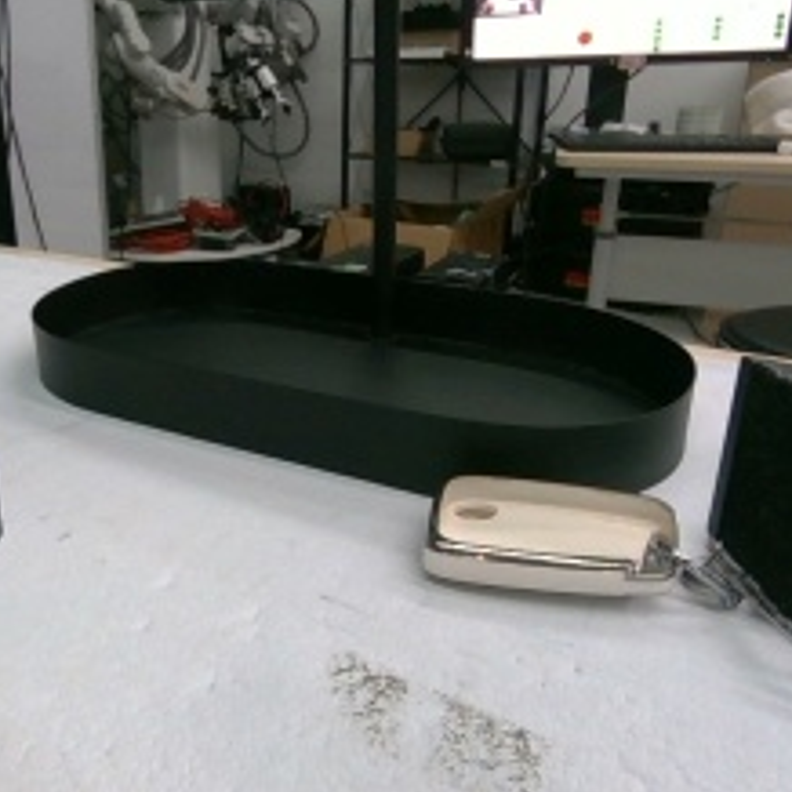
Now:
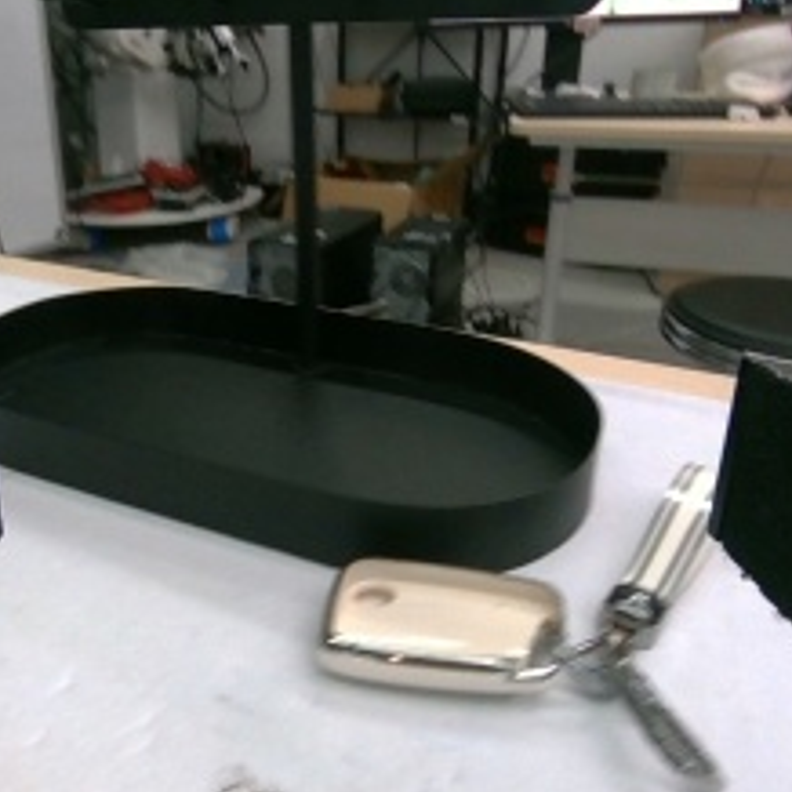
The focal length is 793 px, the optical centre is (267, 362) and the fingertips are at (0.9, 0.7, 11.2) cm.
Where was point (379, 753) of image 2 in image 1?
[494, 647]
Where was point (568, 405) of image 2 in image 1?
[654, 363]
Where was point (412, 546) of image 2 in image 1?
[510, 471]
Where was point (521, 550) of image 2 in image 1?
[621, 481]
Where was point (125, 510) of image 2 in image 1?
[209, 446]
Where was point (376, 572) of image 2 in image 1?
[475, 490]
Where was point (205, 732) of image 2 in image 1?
[313, 624]
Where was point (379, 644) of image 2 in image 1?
[489, 546]
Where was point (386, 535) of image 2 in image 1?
[483, 461]
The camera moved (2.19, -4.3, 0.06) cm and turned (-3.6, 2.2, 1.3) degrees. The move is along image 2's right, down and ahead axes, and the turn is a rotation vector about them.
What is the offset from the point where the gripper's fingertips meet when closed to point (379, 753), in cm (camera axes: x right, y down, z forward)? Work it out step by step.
Match in image 1: (494, 647)
Lens distortion: small
Without the rotation = (494, 647) rotated by (3.6, -2.2, -1.3) degrees = (463, 585)
Shift in y = 585 - 753 = -168 px
Pixels from centre = 585 - 362 = 223 px
Depth = (focal length · move down - pixels from centre · move ahead) / shift = (793 · (-4.3) - 223 · 0.06) / (-168) = (-3409.9 - 13.38) / (-168) = -3423.28 / (-168) = 20.4 cm
Right of the camera = (x - centre x) · depth / focal length = (379 - 267) · 20.4 / 793 = 2.9 cm
Down from the camera = (y - centre y) · depth / focal length = (753 - 362) · 20.4 / 793 = 10.1 cm
Offset = (right, down, depth) - fingertips = (2.9, 10.1, 20.4) - (0.9, 0.7, 11.2) = (2.0, 9.4, 9.2) cm
Between the fingers? no
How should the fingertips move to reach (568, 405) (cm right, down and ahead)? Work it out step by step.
Match in image 1: (654, 363)
Lens distortion: small
Without the rotation = (654, 363) rotated by (3.6, -2.2, -1.3) degrees = (617, 305)
Shift in y = 305 - 405 = -100 px
Pixels from centre = 305 - 362 = -57 px
Depth = (focal length · move down - pixels from centre · move ahead) / shift = (793 · (-4.3) - (-57) · 0.06) / (-100) = (-3409.9 - (-3.42)) / (-100) = -3406.48 / (-100) = 34.1 cm
Right of the camera = (x - centre x) · depth / focal length = (568 - 267) · 34.1 / 793 = 12.9 cm
Down from the camera = (y - centre y) · depth / focal length = (405 - 362) · 34.1 / 793 = 1.8 cm
Offset = (right, down, depth) - fingertips = (12.9, 1.8, 34.1) - (0.9, 0.7, 11.2) = (12.0, 1.1, 22.9) cm
Between the fingers? no
